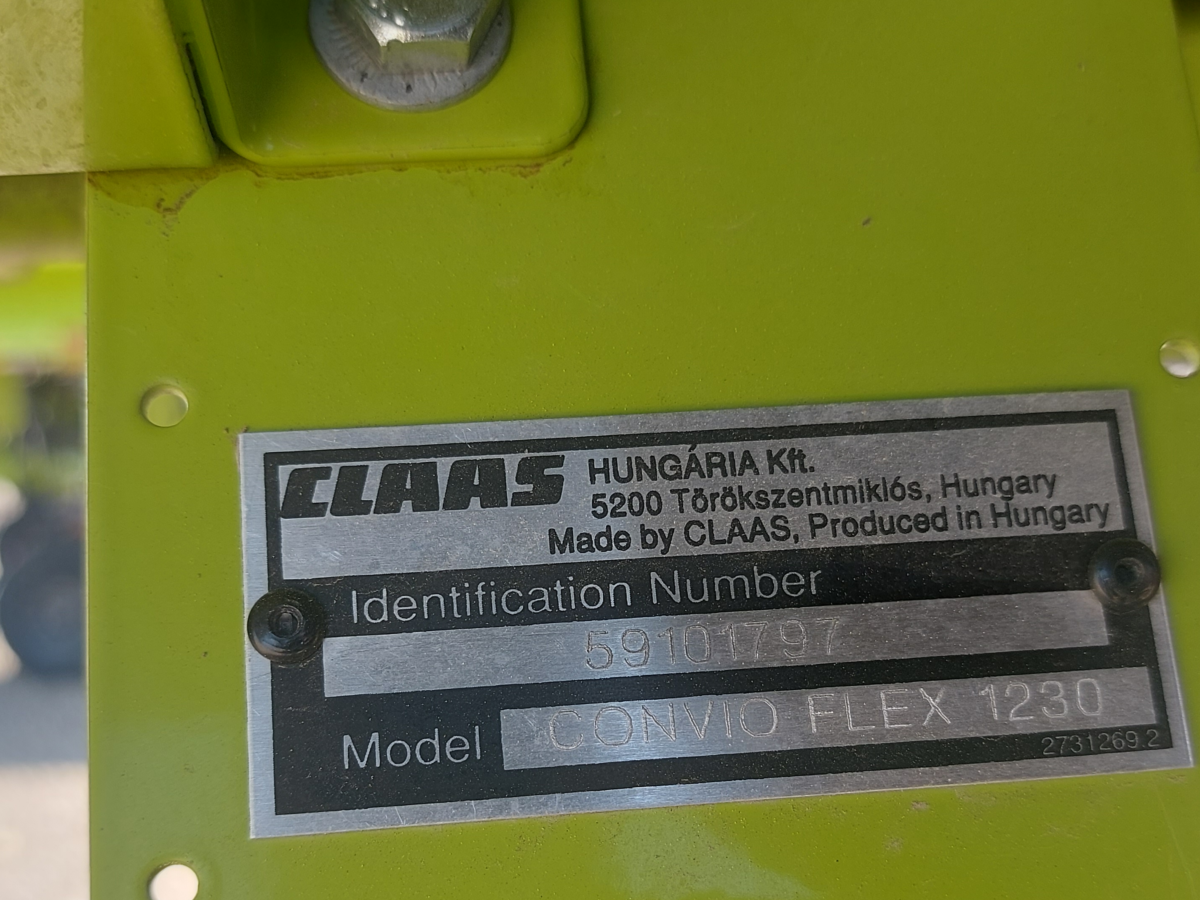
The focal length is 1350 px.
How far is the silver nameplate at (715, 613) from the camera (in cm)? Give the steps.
Endpoints: (249, 637), (1164, 583)
Physical size ≈ 10.0 cm
Apparent size = √((1164 - 249)² + (637 - 583)²) = 917 px
Distance = focal length · physical size / apparent size = 1350 · 10.0 / 917 = 14.7 cm
